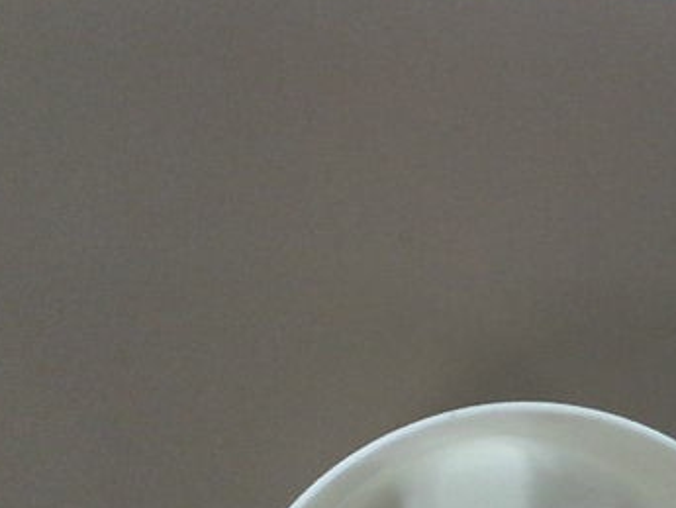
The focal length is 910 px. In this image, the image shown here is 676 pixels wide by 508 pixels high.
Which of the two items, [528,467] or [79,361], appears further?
[79,361]

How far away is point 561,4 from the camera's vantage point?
231 mm

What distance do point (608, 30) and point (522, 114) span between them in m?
0.032

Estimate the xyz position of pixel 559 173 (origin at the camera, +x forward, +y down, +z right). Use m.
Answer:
(0.226, -0.020, 0.056)

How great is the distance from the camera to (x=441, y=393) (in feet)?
0.725

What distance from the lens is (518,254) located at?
224 millimetres

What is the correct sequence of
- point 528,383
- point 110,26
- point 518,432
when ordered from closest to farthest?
point 518,432 → point 528,383 → point 110,26

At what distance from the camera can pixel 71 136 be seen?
0.238 m

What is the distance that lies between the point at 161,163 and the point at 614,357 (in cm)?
12.3

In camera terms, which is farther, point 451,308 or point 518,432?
point 451,308

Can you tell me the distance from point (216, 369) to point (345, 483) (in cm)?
5.3

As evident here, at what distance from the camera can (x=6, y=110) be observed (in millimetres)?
240

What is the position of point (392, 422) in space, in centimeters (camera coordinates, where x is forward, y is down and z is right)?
(22.1, 4.1, 1.3)

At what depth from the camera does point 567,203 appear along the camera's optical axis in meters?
0.225

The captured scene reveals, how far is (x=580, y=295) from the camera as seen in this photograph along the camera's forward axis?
0.221 metres

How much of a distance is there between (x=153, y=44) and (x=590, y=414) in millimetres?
142

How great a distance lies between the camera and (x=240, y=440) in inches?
8.82

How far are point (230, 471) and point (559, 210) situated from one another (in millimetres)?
103

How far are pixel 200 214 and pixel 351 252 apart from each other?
39mm

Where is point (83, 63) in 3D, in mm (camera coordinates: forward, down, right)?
(240, -48, -64)

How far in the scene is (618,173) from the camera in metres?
0.225

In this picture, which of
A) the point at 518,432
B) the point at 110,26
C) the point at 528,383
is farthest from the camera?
the point at 110,26
